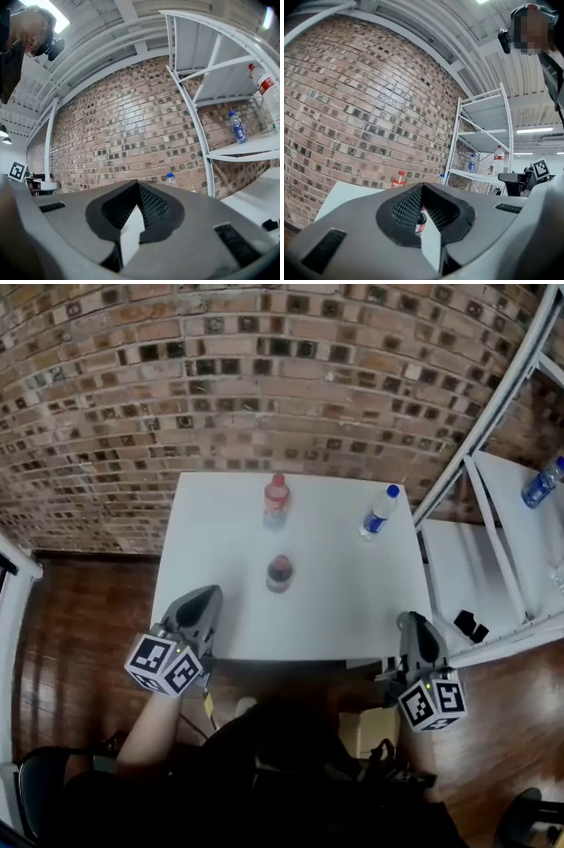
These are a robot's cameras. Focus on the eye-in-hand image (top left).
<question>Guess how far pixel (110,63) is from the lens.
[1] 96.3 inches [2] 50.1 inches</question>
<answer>2</answer>
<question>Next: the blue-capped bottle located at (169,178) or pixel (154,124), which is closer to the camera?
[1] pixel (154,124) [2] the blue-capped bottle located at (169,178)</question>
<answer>2</answer>
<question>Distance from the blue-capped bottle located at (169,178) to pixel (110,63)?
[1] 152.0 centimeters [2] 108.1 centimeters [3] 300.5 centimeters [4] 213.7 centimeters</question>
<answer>4</answer>
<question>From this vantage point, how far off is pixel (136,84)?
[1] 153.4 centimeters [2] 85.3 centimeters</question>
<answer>2</answer>
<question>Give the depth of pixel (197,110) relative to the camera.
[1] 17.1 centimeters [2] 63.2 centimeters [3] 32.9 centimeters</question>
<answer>2</answer>
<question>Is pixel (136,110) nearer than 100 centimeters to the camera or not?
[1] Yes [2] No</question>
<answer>1</answer>
